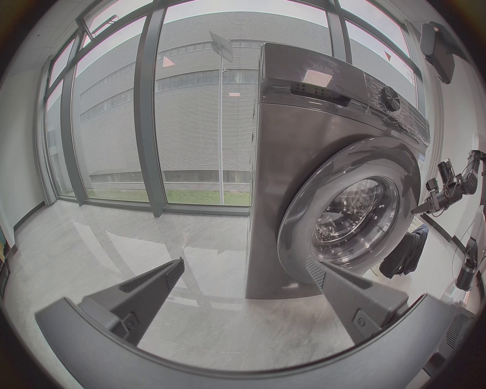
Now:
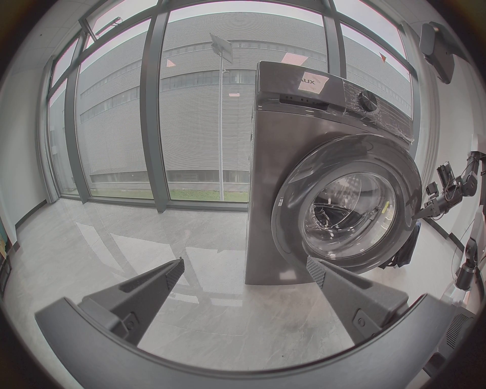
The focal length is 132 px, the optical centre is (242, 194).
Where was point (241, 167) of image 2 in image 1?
[241, 167]
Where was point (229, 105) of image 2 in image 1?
[229, 104]
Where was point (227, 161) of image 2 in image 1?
[228, 161]
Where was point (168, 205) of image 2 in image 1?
[165, 209]
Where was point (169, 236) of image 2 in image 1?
[166, 243]
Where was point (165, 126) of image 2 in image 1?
[165, 126]
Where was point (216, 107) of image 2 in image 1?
[216, 106]
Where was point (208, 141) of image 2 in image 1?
[207, 142]
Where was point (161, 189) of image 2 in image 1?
[157, 192]
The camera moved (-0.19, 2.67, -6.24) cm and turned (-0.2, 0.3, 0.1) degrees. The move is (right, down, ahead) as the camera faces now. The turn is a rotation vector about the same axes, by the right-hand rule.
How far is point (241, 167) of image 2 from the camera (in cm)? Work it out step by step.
Match in image 1: (241, 167)
Lens distortion: small
Corrected for the turn = (241, 167) rotated by (0.2, -0.3, -0.1) degrees = (240, 167)
Disparity in x = 240 - 241 = -1 px, too small to triangulate
Depth by eye ≈ 108.8 cm
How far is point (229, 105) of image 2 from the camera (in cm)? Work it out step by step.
Match in image 1: (229, 104)
Lens distortion: too large to triangulate
Depth by eye ≈ 87.5 cm
